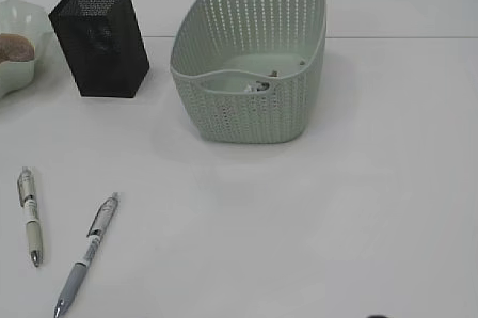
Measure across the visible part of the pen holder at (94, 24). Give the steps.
True size: about 9.4 cm
Edges: (64, 53), (139, 31)
Apparent size = sqrt((139 - 64)^2 + (53 - 31)^2) = 78 px
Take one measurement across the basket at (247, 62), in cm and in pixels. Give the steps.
True size: about 15.6 cm
Edges: (171, 65), (321, 65)
Apparent size = 321 - 171 = 150 px
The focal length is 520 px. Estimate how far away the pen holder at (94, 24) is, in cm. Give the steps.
Depth = focal length * true size / apparent size = 520 * 9.4 / 78 = 62.7 cm
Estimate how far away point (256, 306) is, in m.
0.44
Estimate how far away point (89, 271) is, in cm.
48.2
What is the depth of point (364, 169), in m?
0.53
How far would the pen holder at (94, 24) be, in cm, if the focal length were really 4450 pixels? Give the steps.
Depth = focal length * true size / apparent size = 4450 * 9.4 / 78 = 536.3 cm
